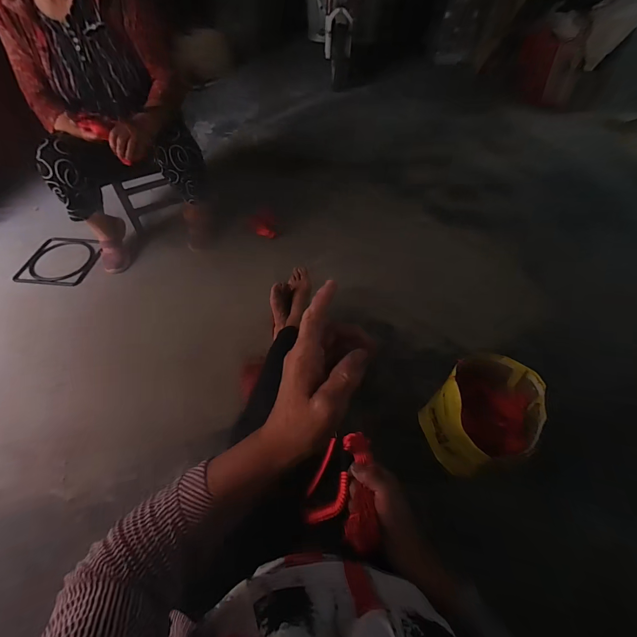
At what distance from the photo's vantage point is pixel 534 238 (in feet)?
3.609

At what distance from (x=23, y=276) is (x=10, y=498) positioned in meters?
0.850

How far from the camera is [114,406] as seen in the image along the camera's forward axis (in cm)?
93.9

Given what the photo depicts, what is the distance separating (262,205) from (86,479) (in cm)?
165.2

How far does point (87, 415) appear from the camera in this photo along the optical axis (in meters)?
0.923

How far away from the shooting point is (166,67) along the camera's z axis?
1.019 metres

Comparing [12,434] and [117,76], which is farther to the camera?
[117,76]

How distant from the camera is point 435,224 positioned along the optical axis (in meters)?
1.407

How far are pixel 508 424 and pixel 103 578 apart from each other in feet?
2.788

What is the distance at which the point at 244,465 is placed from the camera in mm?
290

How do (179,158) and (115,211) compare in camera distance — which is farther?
(115,211)

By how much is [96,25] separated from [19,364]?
3.364 ft

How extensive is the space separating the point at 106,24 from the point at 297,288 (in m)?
0.922

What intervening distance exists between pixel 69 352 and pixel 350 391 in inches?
44.54

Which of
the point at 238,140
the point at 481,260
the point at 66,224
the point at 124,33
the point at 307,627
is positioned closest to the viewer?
the point at 307,627

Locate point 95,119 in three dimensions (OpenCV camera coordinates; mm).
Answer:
(-610, -542, 891)

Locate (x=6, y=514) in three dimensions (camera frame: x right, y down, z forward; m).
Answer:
(-0.775, 0.486, 0.810)

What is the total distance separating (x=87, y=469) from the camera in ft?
2.812

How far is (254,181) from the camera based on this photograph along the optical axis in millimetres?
1981

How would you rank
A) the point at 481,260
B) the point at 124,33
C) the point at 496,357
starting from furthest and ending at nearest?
the point at 481,260 > the point at 124,33 > the point at 496,357

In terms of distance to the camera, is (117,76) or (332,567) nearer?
(332,567)

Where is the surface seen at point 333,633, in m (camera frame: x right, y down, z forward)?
(0.014, 0.300, 0.311)

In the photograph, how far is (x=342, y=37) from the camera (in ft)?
7.283
